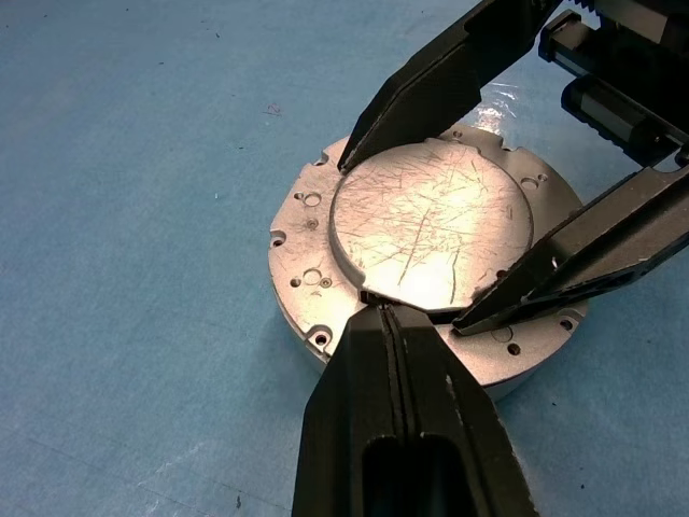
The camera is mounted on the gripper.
(1) how far is the motor housing located at (307, 282) from the surface at (430, 247) in real life
Solution: Straight-line distance, the surface at (430, 247) to the motor housing located at (307, 282): 0.033 m.
(2) Is the camera more than 0.081 m away from the motor housing located at (307, 282)? Answer yes or no.
Solution: yes
(3) What depth does the camera see the surface at (350, 99) at?
Solution: From the lens, the surface at (350, 99) is about 0.208 m away.
(4) Would you say the surface at (259, 226) or the lid located at (431, 226) is farther from the camera?
Solution: Of the surface at (259, 226) and the lid located at (431, 226), the more distant from the viewpoint is the surface at (259, 226).
(5) Is the surface at (255, 108) nearer than 0.11 m to the camera or not? Answer yes or no.
Solution: no
(6) Tell me if the surface at (430, 247) is beyond 0.073 m from the camera. Answer yes or no.
Solution: yes
(7) How much more distant than the surface at (655, 257) is the surface at (68, 473)?
Solution: The extra depth of the surface at (68, 473) over the surface at (655, 257) is 0.042 m.
(8) Estimate the camera's range to the surface at (71, 333).
Solution: From where the picture was taken, the surface at (71, 333) is about 0.149 m away.
